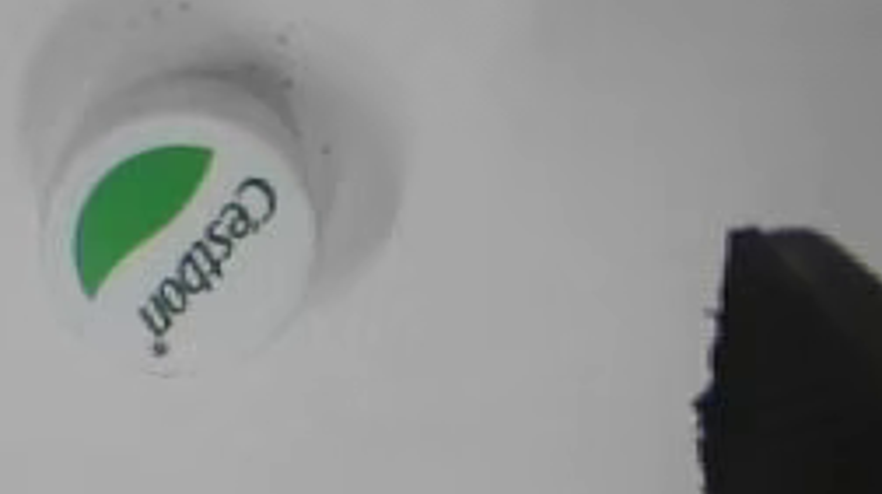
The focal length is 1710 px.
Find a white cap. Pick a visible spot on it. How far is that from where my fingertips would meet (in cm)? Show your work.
Where the fingertips would meet: pixel (300, 367), depth ≈ 12.1 cm
White cap: pixel (180, 218), depth ≈ 18.7 cm
Forward = object depth - fingertip depth = 18.7 - 12.1 = 6.6 cm
Right of the fingertips ≈ -1.4 cm
Down from the fingertips ≈ -0.2 cm
Straight-line distance = √(forward² + right² + down²) = √(6.6² + (-1.4)² + (-0.2)²) = 6.7 cm
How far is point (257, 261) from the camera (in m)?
0.19
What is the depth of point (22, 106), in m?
0.20
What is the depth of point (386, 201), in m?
0.20
